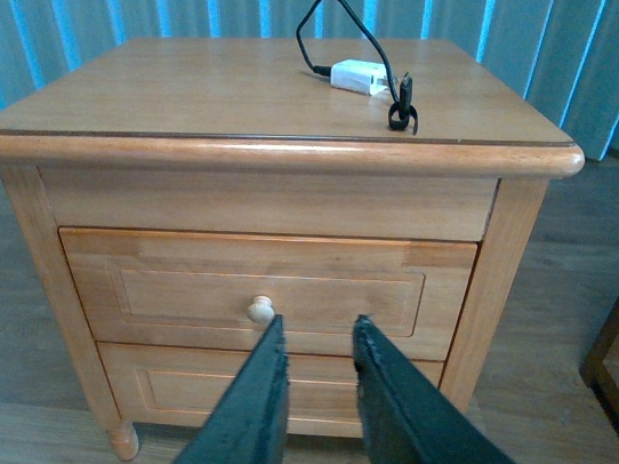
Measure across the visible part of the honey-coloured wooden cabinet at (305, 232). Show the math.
True size ≈ 44.6 cm
Edges: (34, 260), (539, 208)
Size in pixels = sqrt((539 - 34)^2 + (260 - 208)^2) = 508 px
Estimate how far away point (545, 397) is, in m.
0.723
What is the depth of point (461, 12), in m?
1.234
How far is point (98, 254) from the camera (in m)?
0.419
